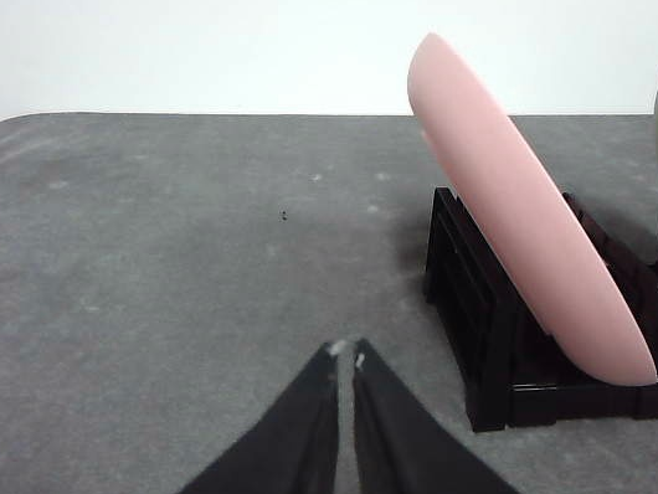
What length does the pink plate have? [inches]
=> Physically, the pink plate is about 6.6in in length.
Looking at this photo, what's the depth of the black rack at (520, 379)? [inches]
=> The distance between the lens and the black rack at (520, 379) is 10.9in.
